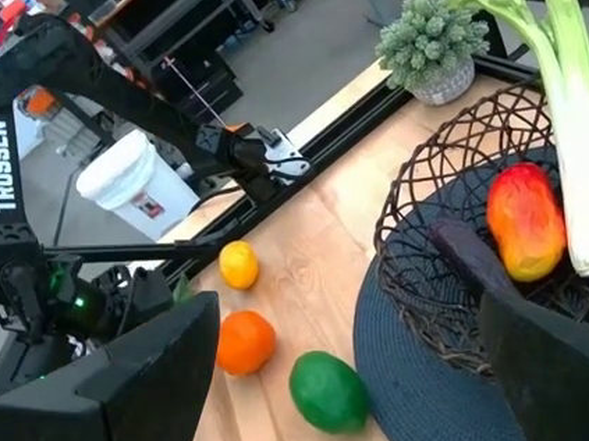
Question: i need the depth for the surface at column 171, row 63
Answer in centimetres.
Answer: approx. 387.8 centimetres

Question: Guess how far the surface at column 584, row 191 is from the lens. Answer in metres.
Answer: approx. 0.352 metres

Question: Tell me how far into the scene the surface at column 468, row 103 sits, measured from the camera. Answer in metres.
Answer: approx. 0.625 metres

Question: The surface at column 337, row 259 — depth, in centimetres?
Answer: approx. 58.3 centimetres

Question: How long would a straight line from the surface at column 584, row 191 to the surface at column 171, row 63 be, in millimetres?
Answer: approx. 3973 millimetres

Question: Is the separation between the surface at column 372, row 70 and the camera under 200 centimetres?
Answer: yep

